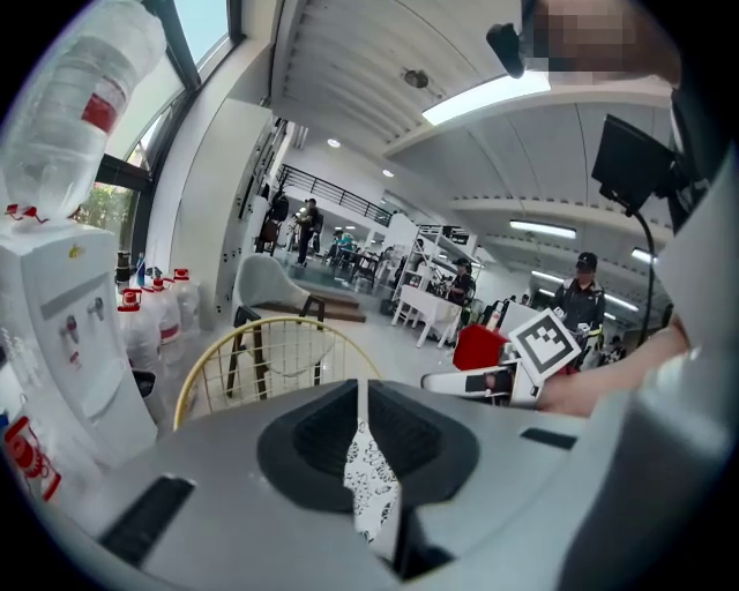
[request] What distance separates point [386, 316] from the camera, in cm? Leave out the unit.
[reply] 340.9
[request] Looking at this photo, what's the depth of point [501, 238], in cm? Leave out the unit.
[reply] 388.3
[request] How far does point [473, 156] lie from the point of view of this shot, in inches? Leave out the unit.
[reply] 72.1
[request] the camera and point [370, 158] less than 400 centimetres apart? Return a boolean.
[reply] True
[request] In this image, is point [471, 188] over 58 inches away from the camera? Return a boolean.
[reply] True
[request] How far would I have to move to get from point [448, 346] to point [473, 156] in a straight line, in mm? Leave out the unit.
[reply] 3045
